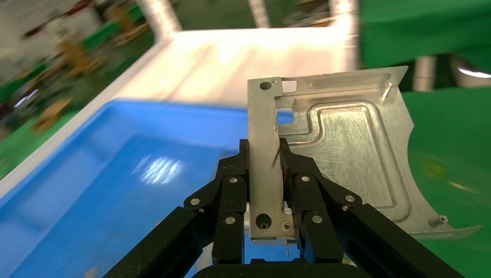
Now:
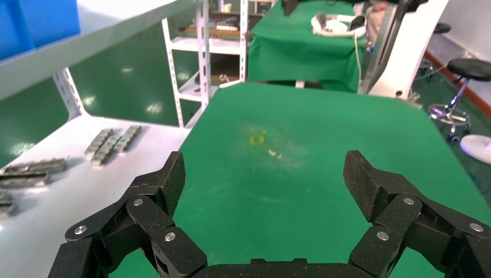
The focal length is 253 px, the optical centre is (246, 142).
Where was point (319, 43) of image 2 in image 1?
[453, 8]
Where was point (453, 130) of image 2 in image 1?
out of view
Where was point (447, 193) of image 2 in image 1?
out of view
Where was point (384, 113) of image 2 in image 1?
out of view
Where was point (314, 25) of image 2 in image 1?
out of view
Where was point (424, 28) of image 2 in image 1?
out of view
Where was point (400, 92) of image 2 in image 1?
out of view
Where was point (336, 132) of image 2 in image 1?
out of view
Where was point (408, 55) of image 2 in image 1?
out of view
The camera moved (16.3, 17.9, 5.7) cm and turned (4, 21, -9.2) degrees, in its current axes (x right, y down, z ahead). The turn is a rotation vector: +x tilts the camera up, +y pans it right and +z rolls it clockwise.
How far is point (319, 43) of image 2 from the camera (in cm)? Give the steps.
In image 1: (453, 8)
Lens distortion: small
Without the rotation = (453, 8) rotated by (-4, -21, 9.2) degrees = (339, 73)
Disparity in y = 73 - 43 = 30 px
Pixels from centre = 73 - 142 = -69 px
Depth = (focal length * move down - pixels from centre * move ahead) / disparity = (253 * 17.9 - (-69) * 5.7) / 30 = (4528.7 - (-393.3)) / 30 = 4922 / 30 = 164.1 cm
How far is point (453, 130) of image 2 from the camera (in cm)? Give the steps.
In image 1: out of view, so can't triangulate
Depth ≈ 296.4 cm
